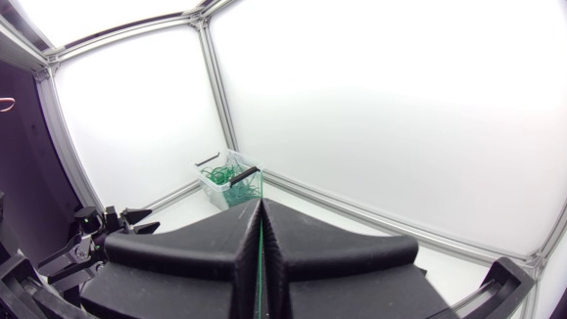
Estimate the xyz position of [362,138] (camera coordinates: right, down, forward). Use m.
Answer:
(0.218, -0.055, 0.582)

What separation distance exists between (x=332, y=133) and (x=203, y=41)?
0.703 metres

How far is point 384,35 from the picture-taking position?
0.401m

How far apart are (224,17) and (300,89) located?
460 mm

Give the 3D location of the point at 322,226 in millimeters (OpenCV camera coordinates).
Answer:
(12, 20, 64)

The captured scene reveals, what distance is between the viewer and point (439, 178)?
45.5 cm

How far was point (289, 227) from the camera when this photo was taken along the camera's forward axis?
0.065 meters

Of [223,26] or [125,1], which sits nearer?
[125,1]

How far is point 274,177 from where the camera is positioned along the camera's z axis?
0.926 meters

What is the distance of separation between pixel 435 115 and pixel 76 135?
1.152 metres

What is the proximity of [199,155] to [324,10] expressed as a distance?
817 mm

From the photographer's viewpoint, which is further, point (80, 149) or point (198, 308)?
point (80, 149)

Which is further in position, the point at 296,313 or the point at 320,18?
the point at 320,18

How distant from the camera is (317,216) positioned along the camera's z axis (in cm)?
72.1

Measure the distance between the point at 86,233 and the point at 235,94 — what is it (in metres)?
0.784

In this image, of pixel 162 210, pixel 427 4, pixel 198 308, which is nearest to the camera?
pixel 198 308

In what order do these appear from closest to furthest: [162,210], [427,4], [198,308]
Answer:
[198,308]
[427,4]
[162,210]

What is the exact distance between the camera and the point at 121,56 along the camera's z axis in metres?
0.641

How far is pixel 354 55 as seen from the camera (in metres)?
0.481

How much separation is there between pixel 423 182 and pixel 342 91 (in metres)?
0.324

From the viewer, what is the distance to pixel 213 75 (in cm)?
92.3

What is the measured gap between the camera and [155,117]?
2.668ft

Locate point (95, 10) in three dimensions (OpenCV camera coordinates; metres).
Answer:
(-0.580, -0.462, 0.382)
